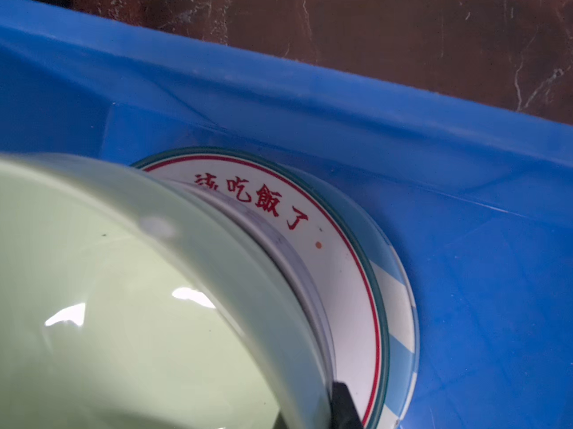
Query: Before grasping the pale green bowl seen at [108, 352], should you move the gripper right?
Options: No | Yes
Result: No
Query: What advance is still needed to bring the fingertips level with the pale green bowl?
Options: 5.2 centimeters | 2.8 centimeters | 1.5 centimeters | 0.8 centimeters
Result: 2.8 centimeters
